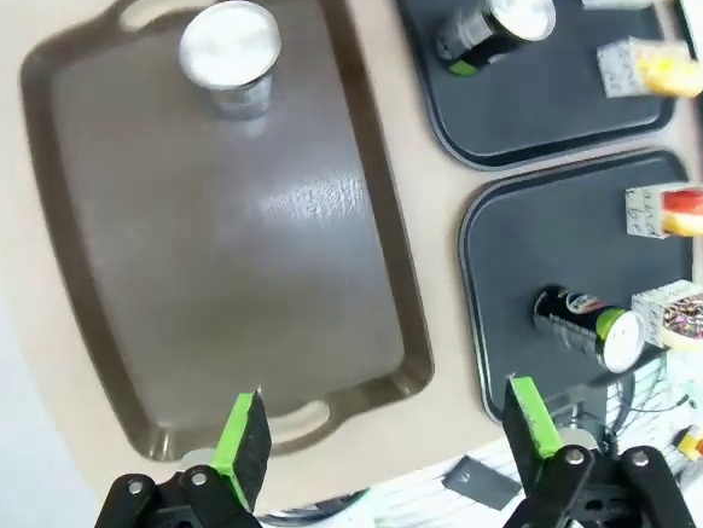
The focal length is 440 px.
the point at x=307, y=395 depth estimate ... 39 centimetres
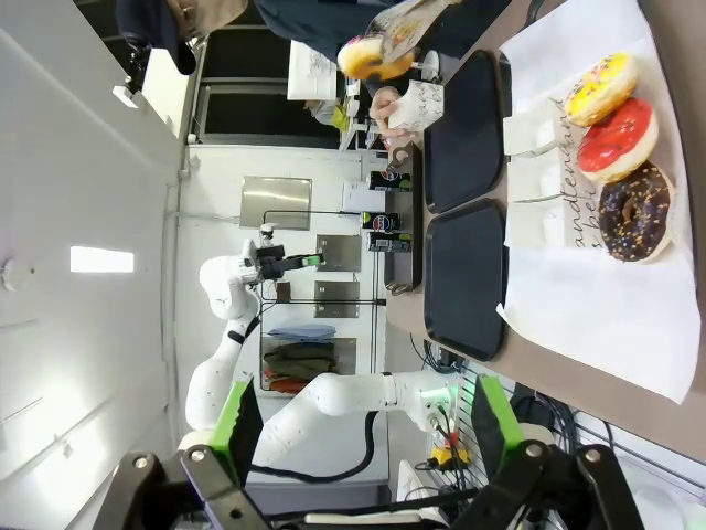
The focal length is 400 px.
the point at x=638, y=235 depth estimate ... 27 centimetres
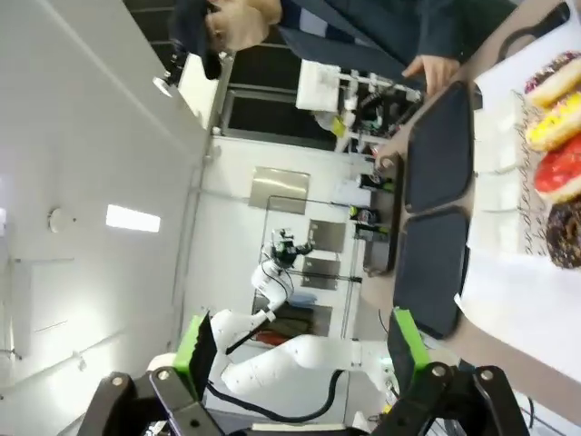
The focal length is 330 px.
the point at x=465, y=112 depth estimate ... 58 centimetres
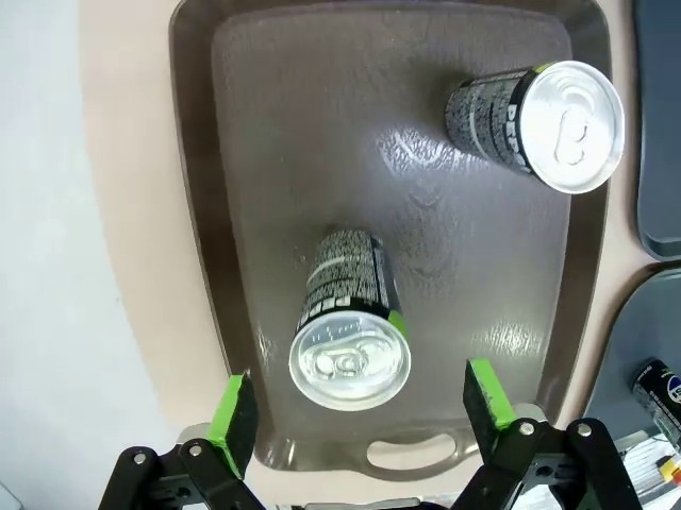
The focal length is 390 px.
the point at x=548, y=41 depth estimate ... 21 centimetres
